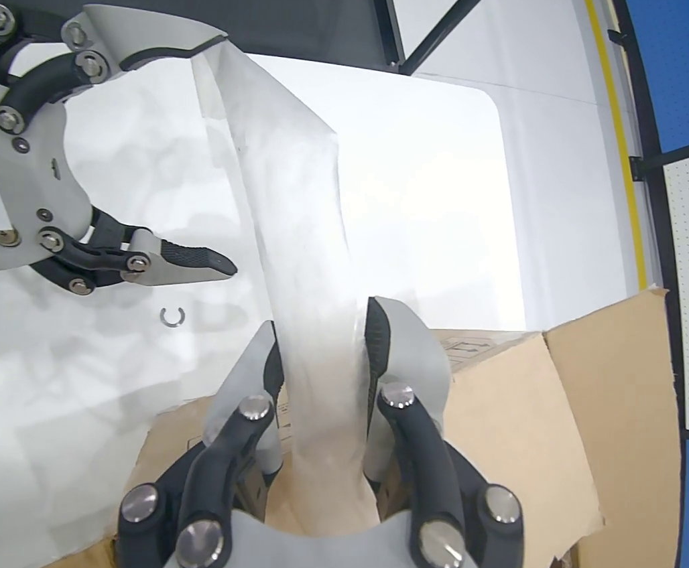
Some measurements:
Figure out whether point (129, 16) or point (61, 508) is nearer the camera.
Going with point (129, 16).
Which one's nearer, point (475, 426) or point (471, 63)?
That's point (475, 426).
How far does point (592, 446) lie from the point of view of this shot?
The camera is 19.9 centimeters from point (592, 446).
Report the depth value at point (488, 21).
Somewhere near 133.2 centimeters.
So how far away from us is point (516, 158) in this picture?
About 133.1 centimeters from the camera.
